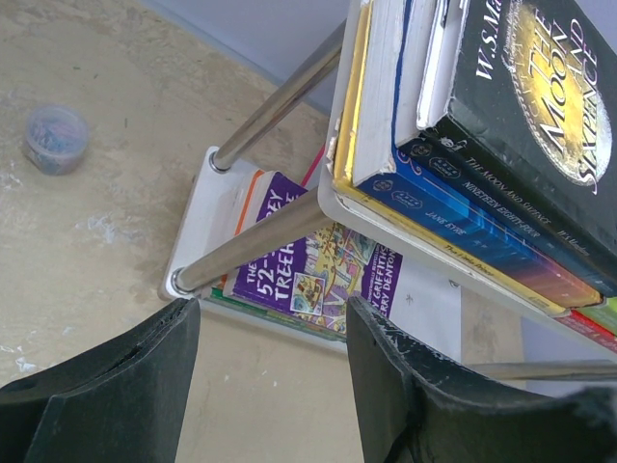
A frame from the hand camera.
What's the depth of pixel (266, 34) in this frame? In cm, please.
Depth: 64.8 cm.
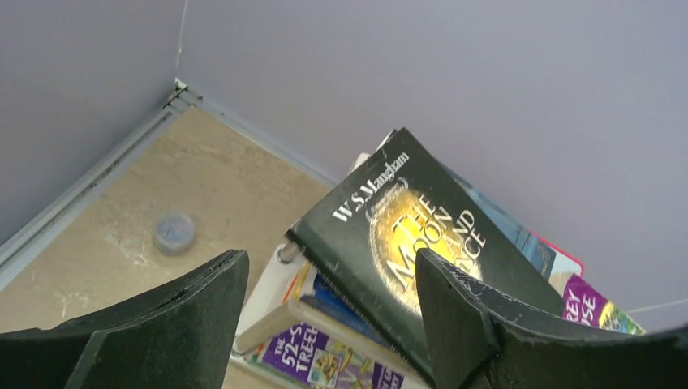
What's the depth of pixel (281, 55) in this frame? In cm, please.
Depth: 61.6 cm.
